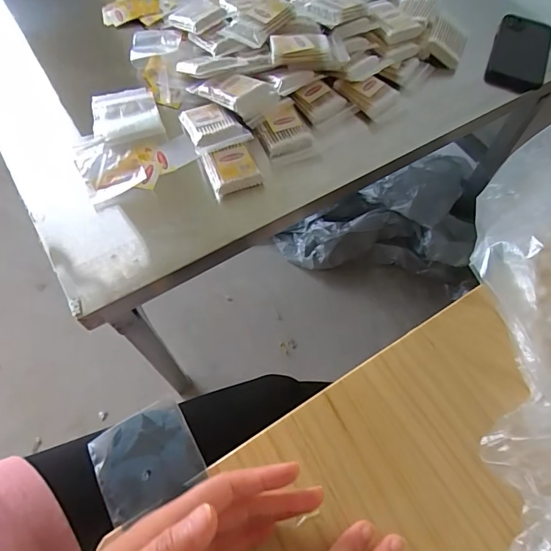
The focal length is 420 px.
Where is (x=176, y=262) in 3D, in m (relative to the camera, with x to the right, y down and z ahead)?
(-0.103, -0.014, 0.444)

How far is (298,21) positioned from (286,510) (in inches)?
21.98

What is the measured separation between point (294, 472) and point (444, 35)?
618 mm

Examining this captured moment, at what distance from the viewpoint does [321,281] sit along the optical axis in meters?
0.949

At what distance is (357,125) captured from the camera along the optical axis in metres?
0.536

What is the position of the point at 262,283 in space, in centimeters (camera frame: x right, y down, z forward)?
(-2.8, 1.8, 93.8)

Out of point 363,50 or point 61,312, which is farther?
point 61,312

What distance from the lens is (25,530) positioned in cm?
29.8

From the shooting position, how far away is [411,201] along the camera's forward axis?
2.825ft

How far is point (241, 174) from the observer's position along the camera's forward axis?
1.575 feet

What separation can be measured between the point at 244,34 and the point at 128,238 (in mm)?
302

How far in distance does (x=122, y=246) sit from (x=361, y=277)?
61.5 cm

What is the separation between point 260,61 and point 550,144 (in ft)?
1.133

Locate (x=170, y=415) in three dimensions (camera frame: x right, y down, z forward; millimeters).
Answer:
(-78, 104, 318)

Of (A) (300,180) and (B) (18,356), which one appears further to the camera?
(B) (18,356)

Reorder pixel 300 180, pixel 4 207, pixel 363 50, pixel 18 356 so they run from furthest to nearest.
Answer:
pixel 4 207
pixel 18 356
pixel 363 50
pixel 300 180

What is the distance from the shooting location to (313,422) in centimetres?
31.4

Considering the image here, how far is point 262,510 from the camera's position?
25.6cm

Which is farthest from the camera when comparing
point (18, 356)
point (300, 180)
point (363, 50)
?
point (18, 356)

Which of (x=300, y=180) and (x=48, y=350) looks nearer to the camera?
(x=300, y=180)

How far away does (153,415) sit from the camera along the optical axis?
1.047 feet

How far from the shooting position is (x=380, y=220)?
0.926m

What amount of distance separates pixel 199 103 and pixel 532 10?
568mm
